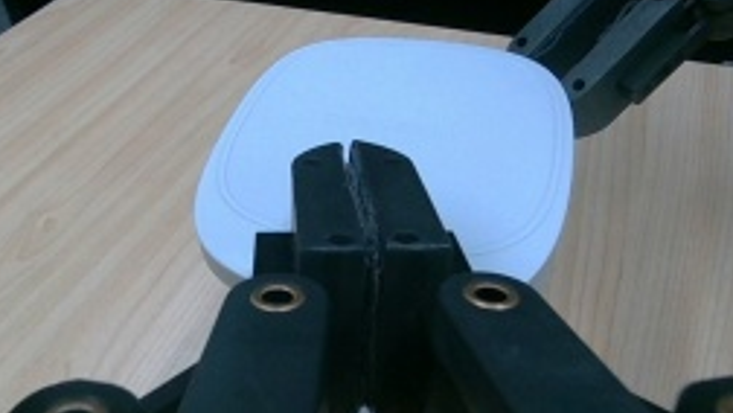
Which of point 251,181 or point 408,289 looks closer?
point 408,289

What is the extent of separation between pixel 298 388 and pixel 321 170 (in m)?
0.049

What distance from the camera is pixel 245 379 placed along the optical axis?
0.061m

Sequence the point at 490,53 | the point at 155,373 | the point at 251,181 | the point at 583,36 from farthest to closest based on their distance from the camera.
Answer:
the point at 155,373
the point at 583,36
the point at 490,53
the point at 251,181

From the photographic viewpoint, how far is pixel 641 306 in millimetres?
246

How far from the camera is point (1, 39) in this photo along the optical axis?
433 millimetres

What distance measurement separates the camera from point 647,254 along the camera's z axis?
0.265 m

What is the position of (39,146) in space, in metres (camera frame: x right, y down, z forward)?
(-0.182, -0.033, 0.335)

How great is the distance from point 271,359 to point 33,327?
0.727 ft

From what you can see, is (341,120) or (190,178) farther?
(190,178)

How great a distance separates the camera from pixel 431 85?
14.0cm

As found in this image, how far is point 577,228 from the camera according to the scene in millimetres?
277

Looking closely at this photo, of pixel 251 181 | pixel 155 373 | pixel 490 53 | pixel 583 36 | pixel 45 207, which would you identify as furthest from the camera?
pixel 45 207

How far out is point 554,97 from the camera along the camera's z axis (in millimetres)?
134

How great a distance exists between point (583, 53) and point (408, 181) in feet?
0.322

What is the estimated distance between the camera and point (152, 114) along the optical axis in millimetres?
354

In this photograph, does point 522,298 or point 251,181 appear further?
point 251,181

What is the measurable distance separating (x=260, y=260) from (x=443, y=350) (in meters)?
0.030

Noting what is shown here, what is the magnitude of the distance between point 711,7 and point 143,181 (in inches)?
9.80

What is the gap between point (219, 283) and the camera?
0.850 ft

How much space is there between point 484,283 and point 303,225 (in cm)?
2.6

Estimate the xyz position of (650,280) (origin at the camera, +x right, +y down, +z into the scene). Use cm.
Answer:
(10.9, 2.9, 25.5)

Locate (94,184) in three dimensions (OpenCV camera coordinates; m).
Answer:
(-0.139, -0.011, 0.309)
